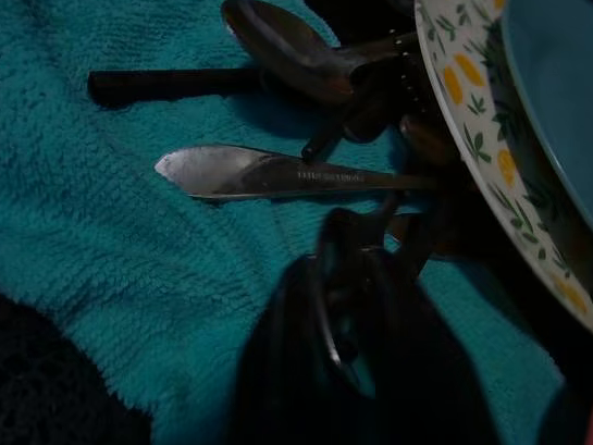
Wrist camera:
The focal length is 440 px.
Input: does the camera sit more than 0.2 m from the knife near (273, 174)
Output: no
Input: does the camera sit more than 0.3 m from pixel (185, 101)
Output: no
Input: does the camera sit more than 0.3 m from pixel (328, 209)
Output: no
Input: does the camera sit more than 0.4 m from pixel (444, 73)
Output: no
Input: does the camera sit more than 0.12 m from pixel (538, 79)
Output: yes
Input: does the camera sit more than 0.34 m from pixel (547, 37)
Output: no
